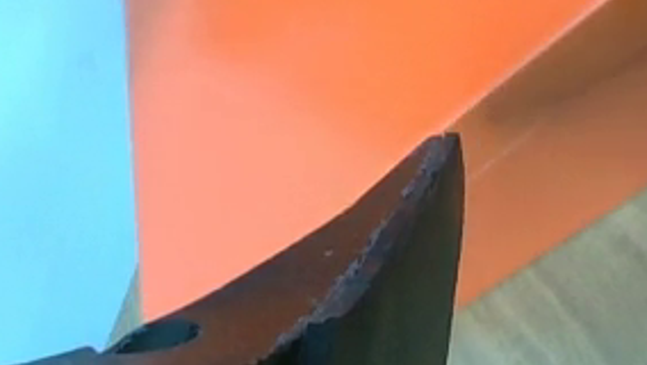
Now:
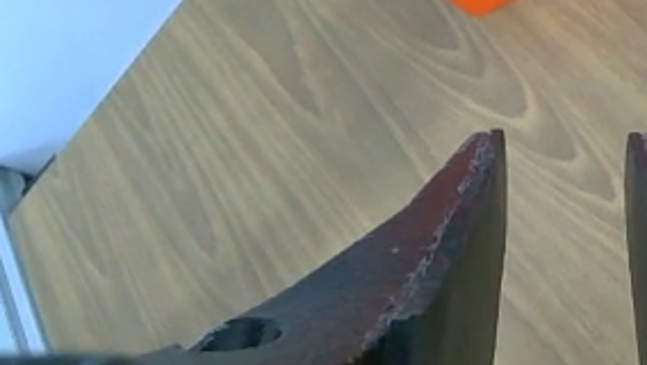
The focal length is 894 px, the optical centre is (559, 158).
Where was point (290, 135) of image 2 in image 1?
out of view
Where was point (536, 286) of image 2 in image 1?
out of view
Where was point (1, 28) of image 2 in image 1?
out of view
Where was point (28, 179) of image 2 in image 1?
out of view
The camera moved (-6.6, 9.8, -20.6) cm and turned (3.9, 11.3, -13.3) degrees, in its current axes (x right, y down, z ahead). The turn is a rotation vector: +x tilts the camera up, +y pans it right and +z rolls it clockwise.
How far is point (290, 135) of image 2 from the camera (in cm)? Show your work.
In image 1: out of view, so can't triangulate
Depth ≈ 50.4 cm
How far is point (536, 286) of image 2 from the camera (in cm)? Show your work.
In image 1: out of view, so can't triangulate
Depth ≈ 39.1 cm
